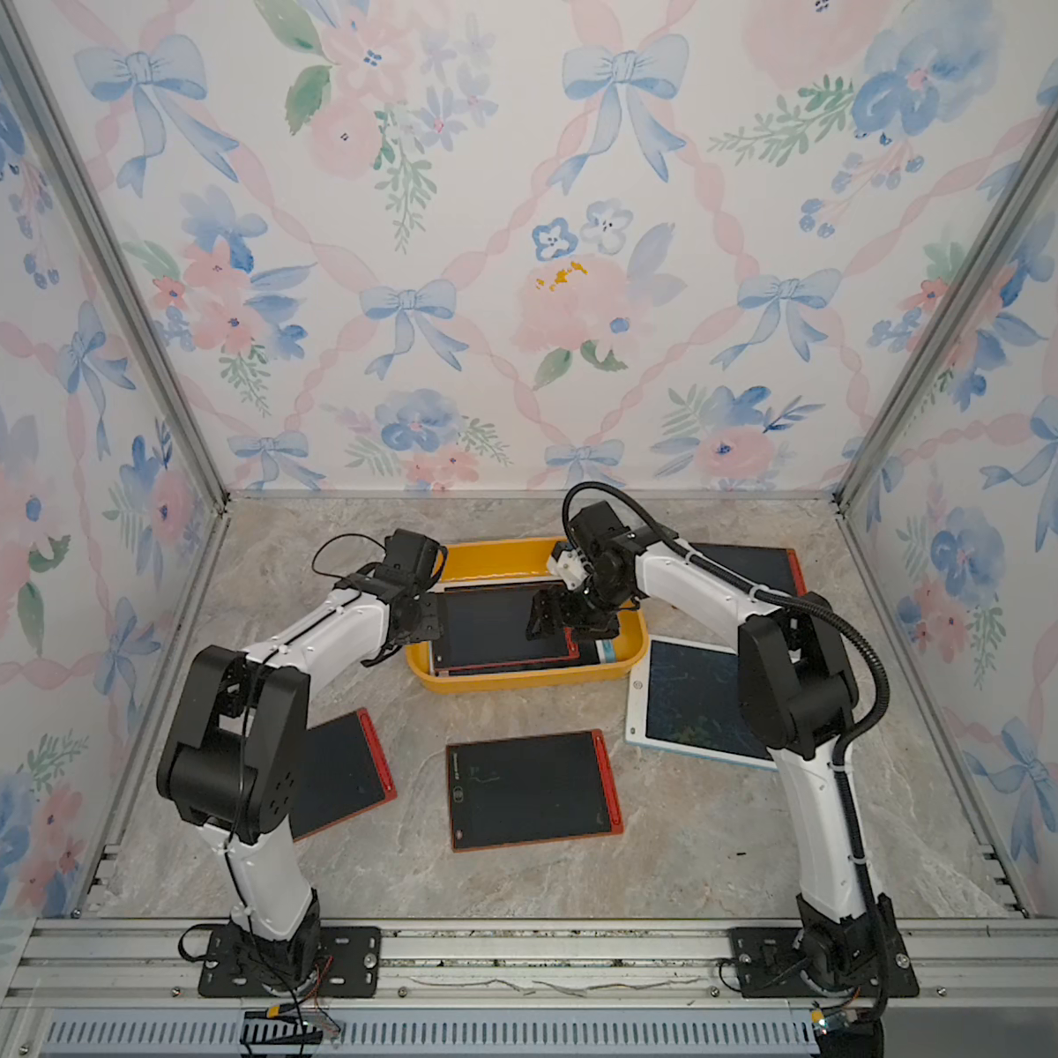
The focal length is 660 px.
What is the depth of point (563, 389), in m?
1.088
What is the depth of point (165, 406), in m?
1.066
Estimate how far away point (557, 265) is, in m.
0.943
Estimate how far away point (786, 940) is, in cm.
76.7
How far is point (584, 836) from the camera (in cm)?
85.1
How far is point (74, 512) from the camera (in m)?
0.856
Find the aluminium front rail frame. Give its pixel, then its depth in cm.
(446, 991), 74.4 cm
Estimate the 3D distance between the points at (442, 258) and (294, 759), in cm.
72.5
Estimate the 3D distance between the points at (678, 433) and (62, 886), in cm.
113.2
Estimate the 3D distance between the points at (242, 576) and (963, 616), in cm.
112.4
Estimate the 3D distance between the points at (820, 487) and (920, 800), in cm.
60.4
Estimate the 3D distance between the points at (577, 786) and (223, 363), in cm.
84.2
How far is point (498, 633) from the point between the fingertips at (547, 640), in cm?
8.1
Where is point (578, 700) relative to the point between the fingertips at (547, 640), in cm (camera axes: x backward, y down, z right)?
3.1, 8.4, 4.4
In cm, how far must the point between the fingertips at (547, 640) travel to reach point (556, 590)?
11.1
